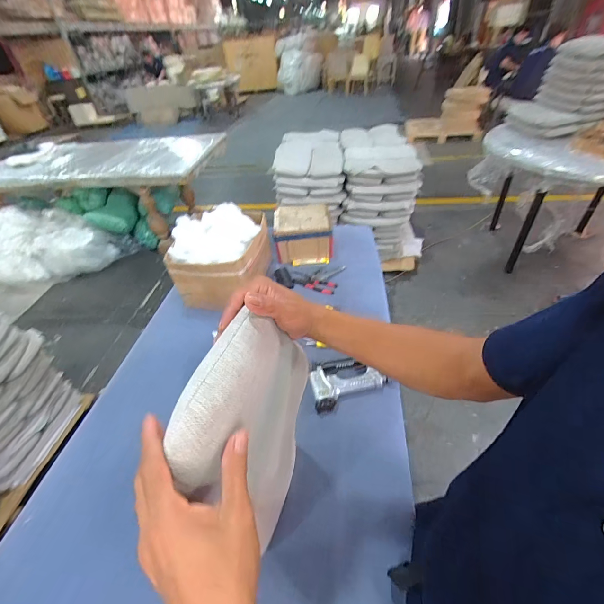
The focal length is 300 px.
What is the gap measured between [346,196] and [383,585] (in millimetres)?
1816

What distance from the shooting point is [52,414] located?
1418 mm

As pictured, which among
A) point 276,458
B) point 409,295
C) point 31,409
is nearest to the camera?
point 276,458

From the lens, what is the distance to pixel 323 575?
0.507 meters

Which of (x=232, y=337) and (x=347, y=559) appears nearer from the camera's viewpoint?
(x=232, y=337)

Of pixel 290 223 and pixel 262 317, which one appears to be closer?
pixel 262 317

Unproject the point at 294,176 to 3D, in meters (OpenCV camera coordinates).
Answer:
(-0.049, -0.778, 1.885)

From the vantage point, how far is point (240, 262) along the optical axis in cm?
86.0

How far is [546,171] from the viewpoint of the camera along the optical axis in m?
1.563

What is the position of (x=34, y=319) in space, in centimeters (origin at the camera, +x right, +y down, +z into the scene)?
(-179.9, 11.9, 203.9)

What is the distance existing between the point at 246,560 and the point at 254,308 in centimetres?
19.6

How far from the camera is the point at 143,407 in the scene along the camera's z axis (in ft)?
2.748

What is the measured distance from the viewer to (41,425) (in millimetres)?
1364

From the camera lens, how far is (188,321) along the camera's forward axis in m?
0.973

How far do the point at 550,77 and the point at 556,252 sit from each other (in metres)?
1.106

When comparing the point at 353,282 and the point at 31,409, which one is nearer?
the point at 353,282

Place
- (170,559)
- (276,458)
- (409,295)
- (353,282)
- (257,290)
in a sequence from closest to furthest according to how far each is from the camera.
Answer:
(170,559) → (257,290) → (276,458) → (353,282) → (409,295)

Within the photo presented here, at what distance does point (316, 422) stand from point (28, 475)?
1.448 m

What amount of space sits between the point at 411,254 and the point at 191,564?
7.569 feet

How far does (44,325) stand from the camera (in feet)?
6.883

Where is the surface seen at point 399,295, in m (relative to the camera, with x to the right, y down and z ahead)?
(0.647, -0.042, 2.017)

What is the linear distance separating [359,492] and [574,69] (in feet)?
7.585

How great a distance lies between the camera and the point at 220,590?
7.53 inches
